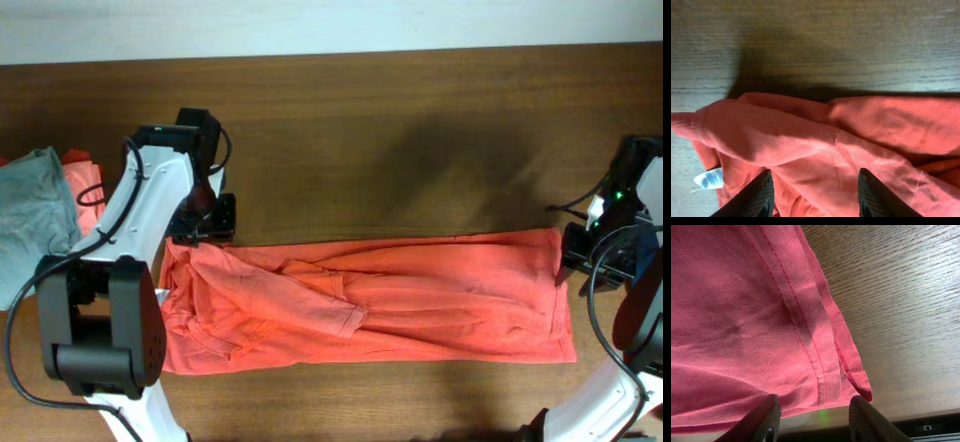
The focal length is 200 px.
The white label at (707, 178) is at a depth of 0.178 m.
Pixel (796, 78) lies at roughly 0.140 m from the camera.
distance from pixel (729, 172) to the white label at (707, 178) is roughly 0.050 m
The direct distance between pixel (796, 78) and pixel (900, 38) works out to 0.072 m.
From where the picture was taken, pixel (846, 67) is about 0.135 m away.
Pixel (900, 38) sits 0.124 m from the camera.
